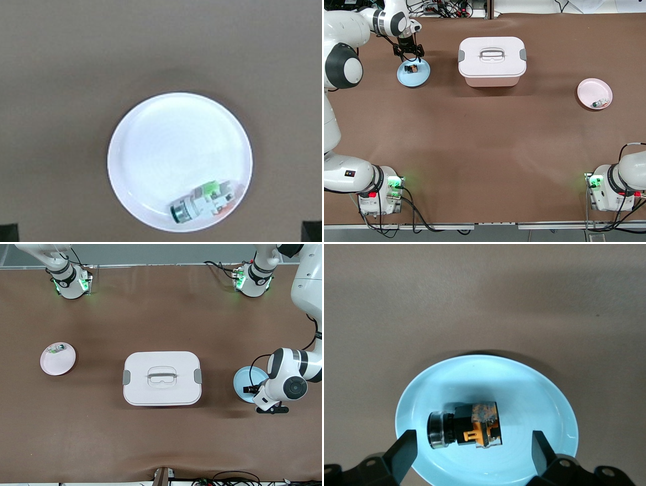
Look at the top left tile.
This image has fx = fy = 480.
the pink plate located at (x=165, y=155) width across (millimeters): 184
camera range to the pink plate located at (x=165, y=155) (millimeters): 617
